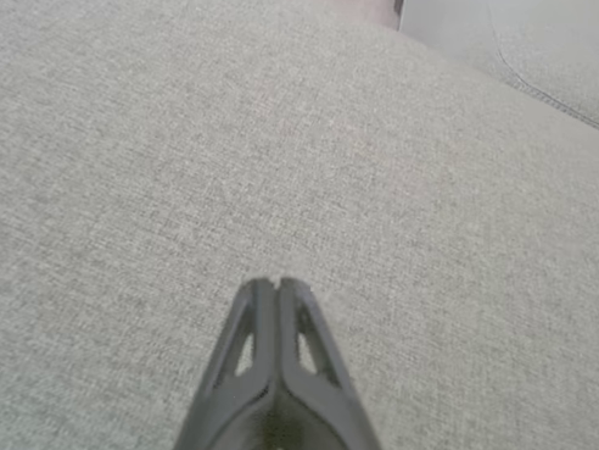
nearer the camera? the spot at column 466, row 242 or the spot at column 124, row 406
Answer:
From the camera's viewpoint, the closer of the spot at column 466, row 242 and the spot at column 124, row 406 is the spot at column 124, row 406.
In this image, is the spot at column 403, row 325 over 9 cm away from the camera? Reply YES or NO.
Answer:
YES
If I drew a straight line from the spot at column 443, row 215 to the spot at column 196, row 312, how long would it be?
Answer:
Going straight from the spot at column 443, row 215 to the spot at column 196, row 312 covers 11.6 cm.
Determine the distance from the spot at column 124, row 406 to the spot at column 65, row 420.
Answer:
Taking depth into account, the spot at column 124, row 406 and the spot at column 65, row 420 are 1.4 cm apart.
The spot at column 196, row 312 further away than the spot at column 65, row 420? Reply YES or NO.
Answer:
YES
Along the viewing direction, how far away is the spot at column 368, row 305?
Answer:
The z-distance from the camera to the spot at column 368, row 305 is 18.5 cm.
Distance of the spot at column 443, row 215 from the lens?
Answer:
The spot at column 443, row 215 appears at a camera distance of 23.5 cm.
